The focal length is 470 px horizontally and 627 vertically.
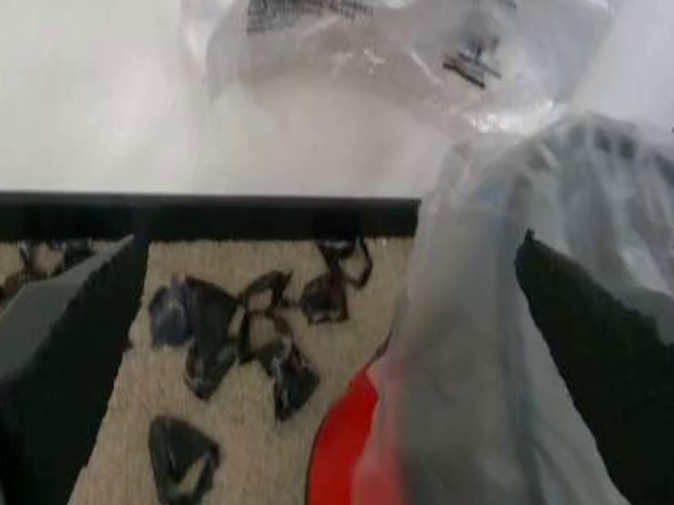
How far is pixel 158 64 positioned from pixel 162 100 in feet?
0.093

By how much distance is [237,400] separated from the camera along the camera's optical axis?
0.448 m

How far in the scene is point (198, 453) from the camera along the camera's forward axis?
41.0 centimetres

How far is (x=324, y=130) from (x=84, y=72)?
22.7 centimetres

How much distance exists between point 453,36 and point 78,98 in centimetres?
31.8

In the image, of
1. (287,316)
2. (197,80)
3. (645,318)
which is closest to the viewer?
(645,318)

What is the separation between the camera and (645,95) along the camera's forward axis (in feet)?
1.974

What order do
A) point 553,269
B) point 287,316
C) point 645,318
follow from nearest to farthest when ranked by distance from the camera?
point 645,318 < point 553,269 < point 287,316

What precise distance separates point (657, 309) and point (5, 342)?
12.0 centimetres

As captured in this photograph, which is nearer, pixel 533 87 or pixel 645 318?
pixel 645 318

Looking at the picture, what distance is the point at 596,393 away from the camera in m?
0.102

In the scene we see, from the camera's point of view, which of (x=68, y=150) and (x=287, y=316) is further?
(x=287, y=316)

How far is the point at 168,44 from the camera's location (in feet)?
1.243

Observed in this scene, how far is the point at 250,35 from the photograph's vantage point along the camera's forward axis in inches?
14.22

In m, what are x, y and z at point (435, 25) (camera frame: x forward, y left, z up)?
(0.384, -0.078, 0.137)

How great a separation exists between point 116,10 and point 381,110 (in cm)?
25.4

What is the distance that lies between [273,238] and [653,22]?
446 millimetres

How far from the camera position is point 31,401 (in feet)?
0.234

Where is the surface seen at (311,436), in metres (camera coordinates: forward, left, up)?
(0.455, 0.026, -0.135)

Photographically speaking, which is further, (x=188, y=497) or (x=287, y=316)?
(x=287, y=316)

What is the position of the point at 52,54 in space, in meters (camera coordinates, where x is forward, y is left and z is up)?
(0.353, 0.228, 0.120)

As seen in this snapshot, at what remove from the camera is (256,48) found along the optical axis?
1.221 ft

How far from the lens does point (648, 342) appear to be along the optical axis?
0.089 meters
